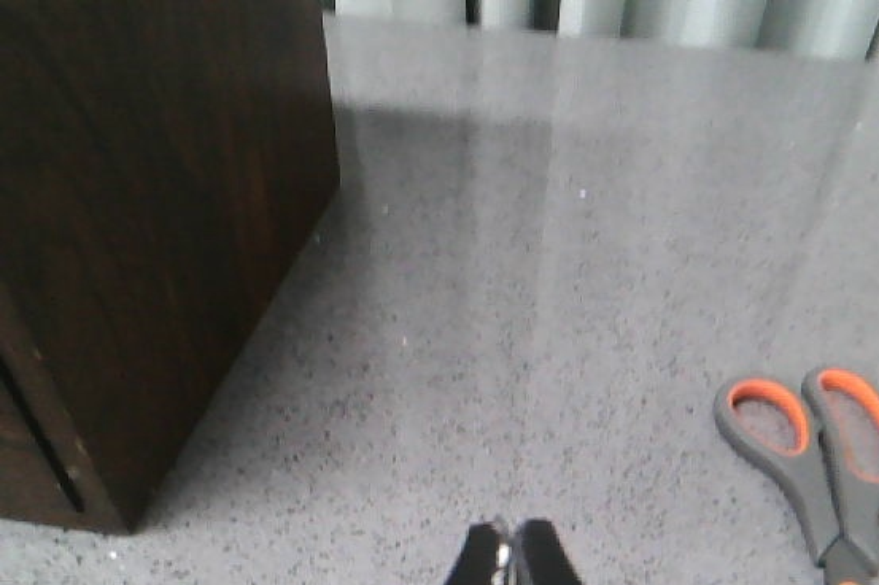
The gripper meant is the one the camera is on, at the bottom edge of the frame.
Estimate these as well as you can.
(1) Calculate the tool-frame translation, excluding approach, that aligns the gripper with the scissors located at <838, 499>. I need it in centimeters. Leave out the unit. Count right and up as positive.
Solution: [+12.9, -8.6]
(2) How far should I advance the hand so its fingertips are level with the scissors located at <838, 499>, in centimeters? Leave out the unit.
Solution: 16.8
